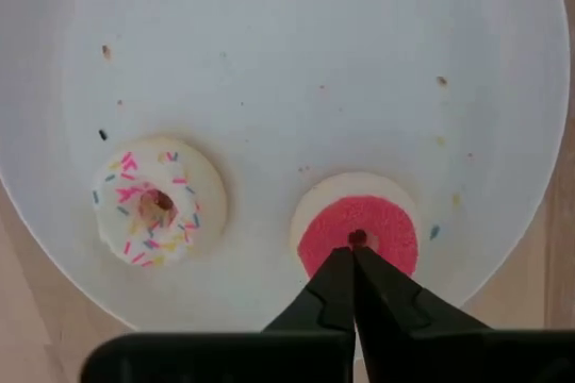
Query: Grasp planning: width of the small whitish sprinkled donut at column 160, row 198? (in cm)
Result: about 4.5 centimeters
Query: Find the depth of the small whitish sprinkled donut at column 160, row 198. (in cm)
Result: about 12.9 centimeters
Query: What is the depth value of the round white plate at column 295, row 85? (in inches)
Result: about 5.0 inches
